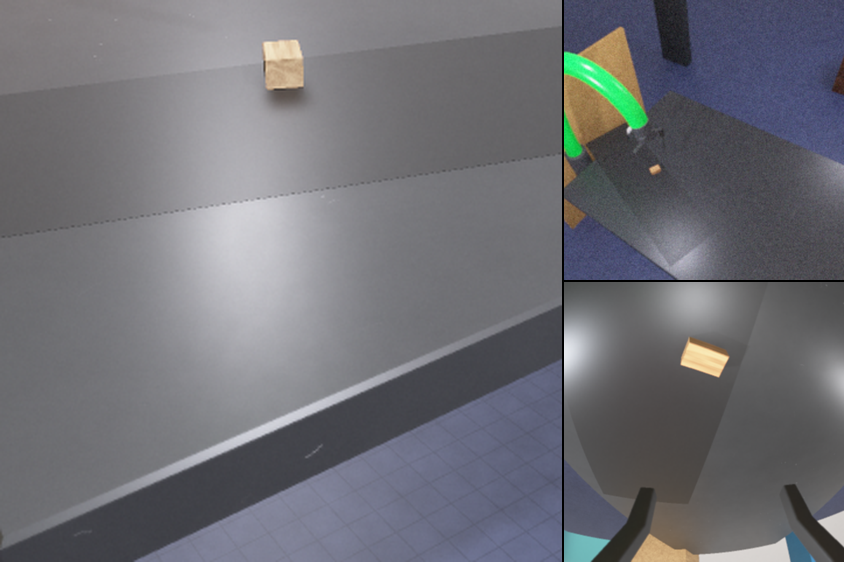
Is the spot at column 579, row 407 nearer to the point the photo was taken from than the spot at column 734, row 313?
No
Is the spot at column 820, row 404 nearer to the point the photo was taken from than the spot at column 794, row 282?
No
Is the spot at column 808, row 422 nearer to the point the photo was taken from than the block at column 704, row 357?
No
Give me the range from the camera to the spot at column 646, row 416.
About 218 mm
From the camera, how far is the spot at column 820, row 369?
About 185 mm
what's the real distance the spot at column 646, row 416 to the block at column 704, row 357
About 108 mm
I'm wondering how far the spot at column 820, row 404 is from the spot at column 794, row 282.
About 166 mm
